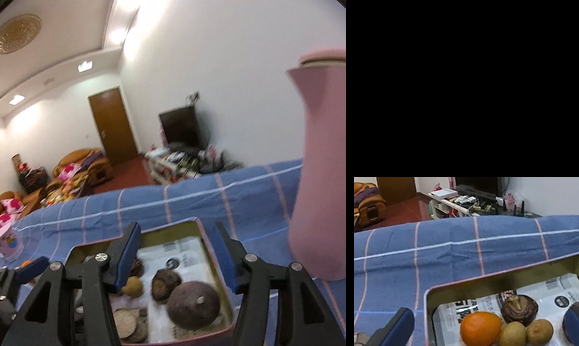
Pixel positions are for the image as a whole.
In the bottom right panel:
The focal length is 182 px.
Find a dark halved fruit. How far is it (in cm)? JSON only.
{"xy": [519, 310], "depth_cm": 17.3}
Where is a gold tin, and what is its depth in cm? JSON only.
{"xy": [494, 275], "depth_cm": 18.9}
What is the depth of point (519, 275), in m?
0.200
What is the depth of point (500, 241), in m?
0.244
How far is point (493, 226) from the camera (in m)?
0.255
